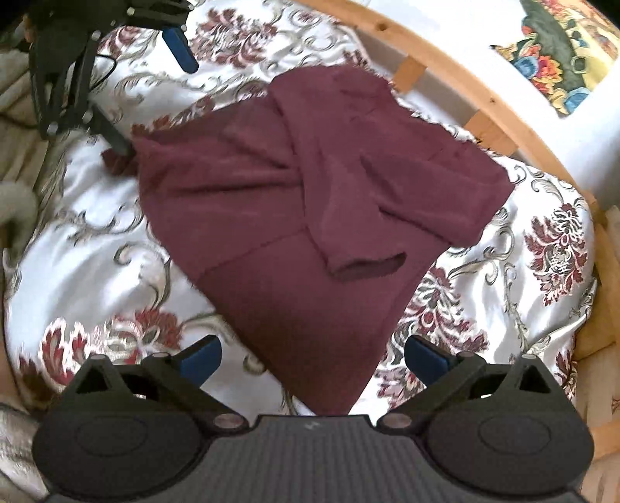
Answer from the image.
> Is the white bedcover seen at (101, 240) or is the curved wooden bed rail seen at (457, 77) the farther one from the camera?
curved wooden bed rail
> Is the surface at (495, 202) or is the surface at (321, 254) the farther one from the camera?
surface at (495, 202)
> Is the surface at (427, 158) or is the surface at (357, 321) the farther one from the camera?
surface at (427, 158)
